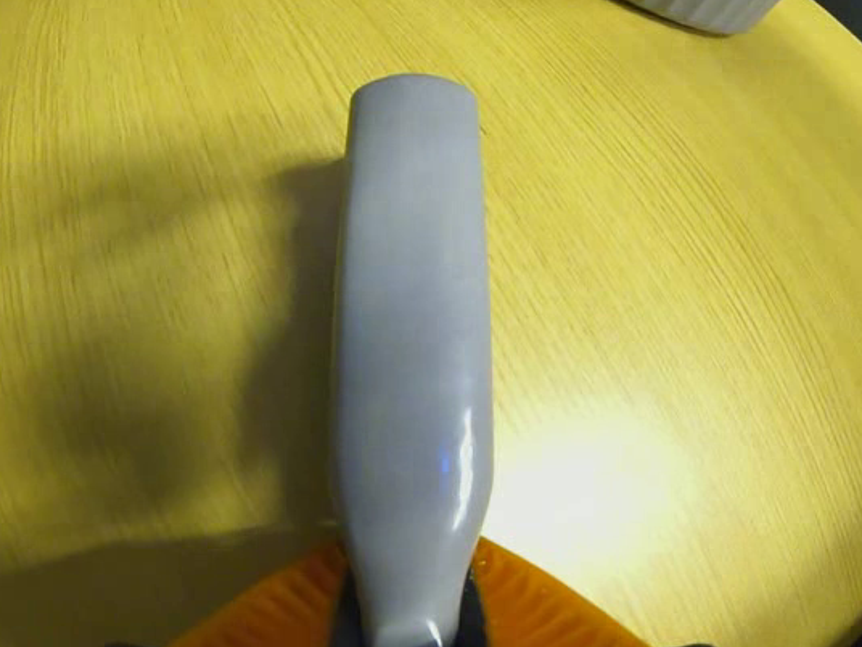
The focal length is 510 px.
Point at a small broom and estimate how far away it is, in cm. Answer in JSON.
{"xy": [415, 338], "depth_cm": 9.2}
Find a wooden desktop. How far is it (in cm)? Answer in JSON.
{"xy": [26, 287], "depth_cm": 13.0}
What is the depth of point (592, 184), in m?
0.167
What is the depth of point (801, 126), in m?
0.206
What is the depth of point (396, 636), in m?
0.078
